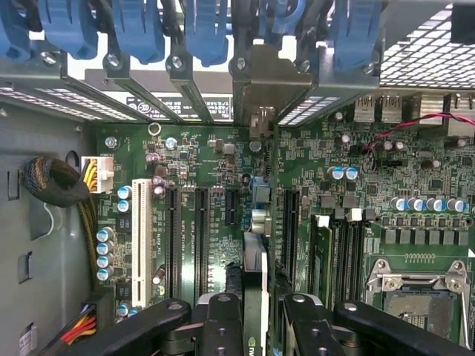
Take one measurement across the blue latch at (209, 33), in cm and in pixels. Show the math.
Physical span ≈ 1.1 cm
Edges: (185, 33), (225, 33)
Apparent span = 225 − 185 = 40 px
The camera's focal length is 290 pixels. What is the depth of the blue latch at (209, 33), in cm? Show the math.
Distance from the camera = focal length × physical span ÷ apparent span = 290 × 1.1 ÷ 40 = 8.0 cm
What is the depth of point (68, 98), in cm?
12.4
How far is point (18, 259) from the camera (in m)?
0.14
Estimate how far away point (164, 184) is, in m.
0.20
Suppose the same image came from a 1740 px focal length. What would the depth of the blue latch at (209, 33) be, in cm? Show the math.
Distance from the camera = focal length × physical span ÷ apparent span = 1740 × 1.1 ÷ 40 = 47.9 cm
